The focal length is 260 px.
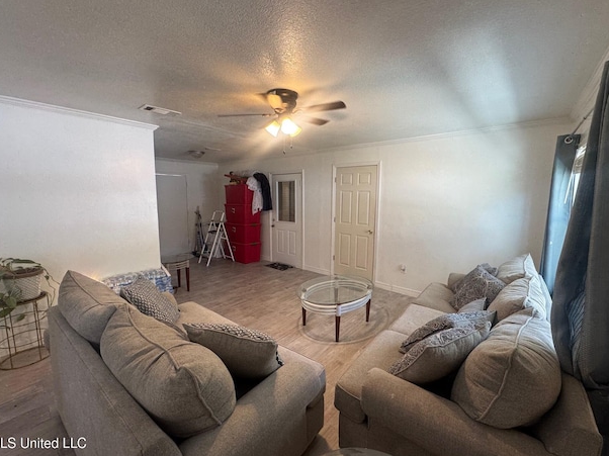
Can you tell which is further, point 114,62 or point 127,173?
point 127,173

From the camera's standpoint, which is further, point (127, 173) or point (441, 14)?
point (127, 173)

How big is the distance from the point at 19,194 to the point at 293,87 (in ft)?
8.57

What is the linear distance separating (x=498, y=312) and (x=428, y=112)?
190 centimetres

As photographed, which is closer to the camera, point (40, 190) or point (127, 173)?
point (40, 190)

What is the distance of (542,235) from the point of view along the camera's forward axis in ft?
9.24

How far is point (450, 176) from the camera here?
3308 millimetres

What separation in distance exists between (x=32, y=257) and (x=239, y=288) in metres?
2.29

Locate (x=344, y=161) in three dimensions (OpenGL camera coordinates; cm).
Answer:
(67, 110, -427)

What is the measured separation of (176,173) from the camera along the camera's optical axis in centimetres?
592

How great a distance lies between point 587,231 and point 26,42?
9.47 feet

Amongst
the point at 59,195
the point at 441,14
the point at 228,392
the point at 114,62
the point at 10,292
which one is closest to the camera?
the point at 228,392

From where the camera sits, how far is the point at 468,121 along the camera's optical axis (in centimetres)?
277

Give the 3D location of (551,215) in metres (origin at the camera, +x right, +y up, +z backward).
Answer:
(2.28, 0.11, -2.34)

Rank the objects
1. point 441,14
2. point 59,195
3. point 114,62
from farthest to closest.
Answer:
point 59,195, point 114,62, point 441,14

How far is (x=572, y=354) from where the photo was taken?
997mm

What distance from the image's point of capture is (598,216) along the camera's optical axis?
932 mm

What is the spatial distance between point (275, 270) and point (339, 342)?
8.61 feet

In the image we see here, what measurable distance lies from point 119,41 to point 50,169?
182 cm

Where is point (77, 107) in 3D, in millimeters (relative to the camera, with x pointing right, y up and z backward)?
(-2114, 1127, -2470)

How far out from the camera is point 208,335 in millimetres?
1178

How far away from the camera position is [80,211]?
8.92 ft

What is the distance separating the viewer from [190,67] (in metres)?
1.70
